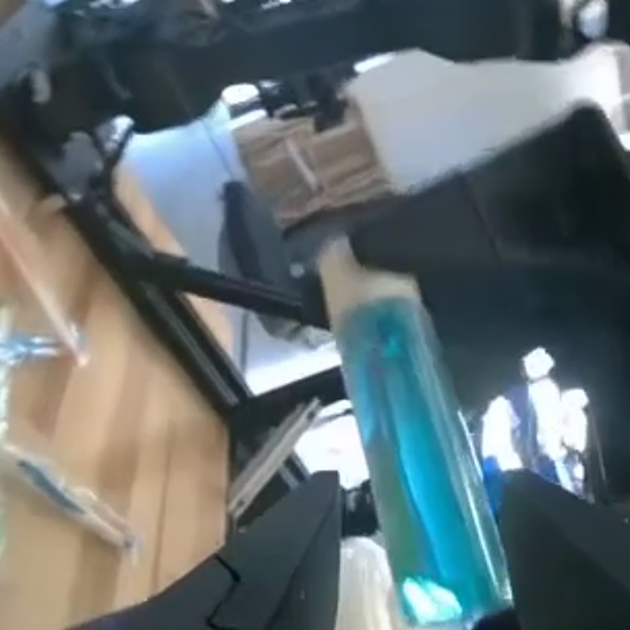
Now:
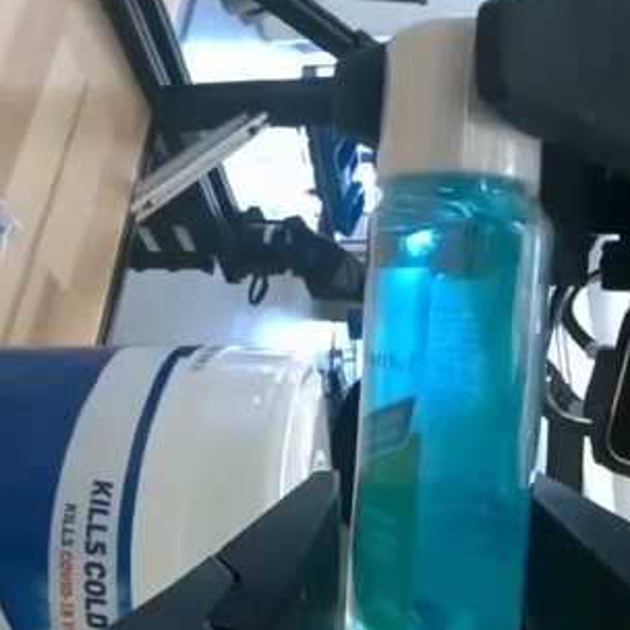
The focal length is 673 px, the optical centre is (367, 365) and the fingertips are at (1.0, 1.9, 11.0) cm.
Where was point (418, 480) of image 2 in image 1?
[412, 502]
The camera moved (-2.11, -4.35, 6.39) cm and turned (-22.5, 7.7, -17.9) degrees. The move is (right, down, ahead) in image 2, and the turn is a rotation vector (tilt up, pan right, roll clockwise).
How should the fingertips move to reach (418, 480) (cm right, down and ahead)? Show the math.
Match in image 1: (412, 502)
Lens distortion: small
With the camera's turn undone = (412, 502) rotated by (22.5, -7.7, 17.9) degrees = (319, 231)
Disparity in y = 231 - 480 = -249 px
Pixels from centre = 231 - 365 = -134 px
Depth = (focal length · move down - pixels from centre · move ahead) / disparity = (673 · (-4.35) - (-134) · 6.39) / (-249) = (-2927.55 - (-856.26)) / (-249) = -2071.29 / (-249) = 8.3 cm
Right of the camera = (x - centre x) · depth / focal length = (418 - 367) · 8.3 / 673 = 0.6 cm
Down from the camera = (y - centre y) · depth / focal length = (480 - 365) · 8.3 / 673 = 1.4 cm
Offset = (right, down, depth) - fingertips = (0.6, 1.4, 8.3) - (1.0, 1.9, 11.0) = (-0.4, -0.5, -2.7) cm
Between the fingers? maybe
